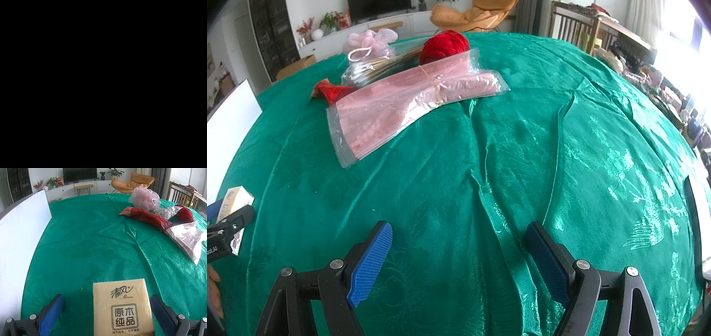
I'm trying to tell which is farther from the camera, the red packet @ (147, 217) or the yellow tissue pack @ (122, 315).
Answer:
The red packet.
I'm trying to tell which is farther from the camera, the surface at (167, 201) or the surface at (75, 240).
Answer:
The surface at (167, 201).
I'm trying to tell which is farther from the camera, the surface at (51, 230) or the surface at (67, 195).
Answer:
The surface at (67, 195).
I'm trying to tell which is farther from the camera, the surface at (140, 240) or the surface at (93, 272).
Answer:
The surface at (140, 240).
